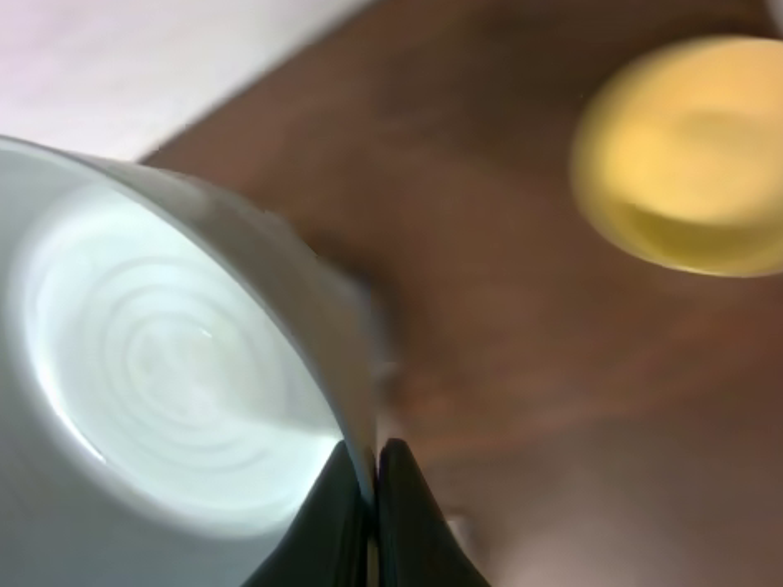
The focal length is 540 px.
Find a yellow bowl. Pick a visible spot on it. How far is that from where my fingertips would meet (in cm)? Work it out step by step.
Where the fingertips would meet: pixel (364, 484), depth ~ 9.5 cm
Yellow bowl: pixel (717, 149), depth ~ 29.6 cm
Ahead = object depth - fingertip depth = 29.6 - 9.5 = 20.1 cm
Right of the fingertips ~ 19.6 cm
Down from the fingertips ~ -11.2 cm
Total distance = sqrt(ahead**2 + right**2 + down**2) = sqrt(20.1**2 + 19.6**2 + (-11.2)**2) = 30.2 cm
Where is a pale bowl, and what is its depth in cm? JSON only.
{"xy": [124, 372], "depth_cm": 14.0}
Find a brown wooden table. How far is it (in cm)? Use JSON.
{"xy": [505, 323], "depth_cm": 34.1}
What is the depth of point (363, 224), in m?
0.397
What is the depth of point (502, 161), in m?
0.354
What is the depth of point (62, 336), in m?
0.144
